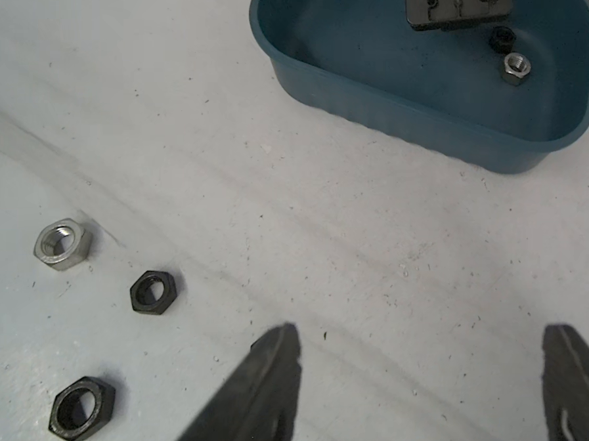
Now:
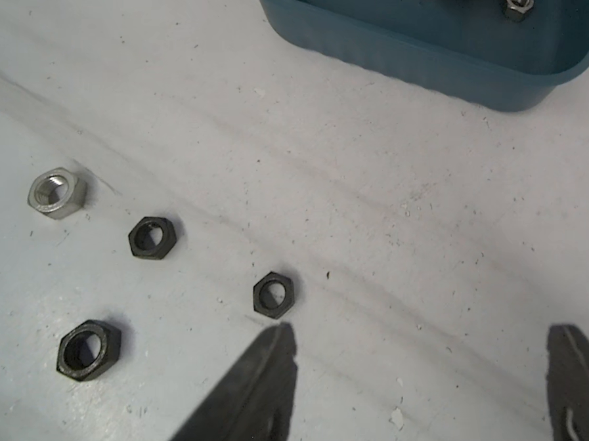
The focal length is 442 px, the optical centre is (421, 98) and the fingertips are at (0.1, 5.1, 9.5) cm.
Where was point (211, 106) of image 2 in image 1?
[218, 160]
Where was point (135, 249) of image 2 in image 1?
[135, 304]
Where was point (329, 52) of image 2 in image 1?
[335, 111]
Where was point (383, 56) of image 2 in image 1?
[385, 116]
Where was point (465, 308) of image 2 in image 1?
[461, 374]
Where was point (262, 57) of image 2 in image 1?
[270, 114]
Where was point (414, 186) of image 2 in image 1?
[413, 246]
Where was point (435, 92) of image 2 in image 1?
[435, 153]
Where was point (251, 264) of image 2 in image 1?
[250, 322]
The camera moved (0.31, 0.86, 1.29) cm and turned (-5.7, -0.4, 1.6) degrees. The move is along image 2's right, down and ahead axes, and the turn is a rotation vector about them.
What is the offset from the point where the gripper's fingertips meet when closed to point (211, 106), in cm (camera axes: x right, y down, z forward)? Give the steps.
Same point in image 1: (218, 160)
Lens distortion: small, but non-square pixels can throw off triangulation
Depth ~ 29.5 cm
Right of the camera = (x - centre x) * depth / focal length = (211 - 421) * 29.5 / 442 = -14.0 cm
Down from the camera = (y - centre y) * depth / focal length = (106 - 98) * 29.5 / 442 = 0.5 cm
Offset = (right, down, depth) - fingertips = (-14.0, 0.5, 29.5) - (0.1, 5.1, 9.5) = (-14.1, -4.6, 20.0) cm
Between the fingers? no
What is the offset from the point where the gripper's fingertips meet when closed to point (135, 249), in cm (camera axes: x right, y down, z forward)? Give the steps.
Same point in image 1: (135, 304)
Lens distortion: small, but non-square pixels can throw off triangulation
Depth ~ 24.1 cm
Right of the camera ~ -15.6 cm
Down from the camera ~ 7.7 cm
Offset = (right, down, depth) - fingertips = (-15.6, 7.7, 24.1) - (0.1, 5.1, 9.5) = (-15.7, 2.6, 14.6) cm
Between the fingers? no
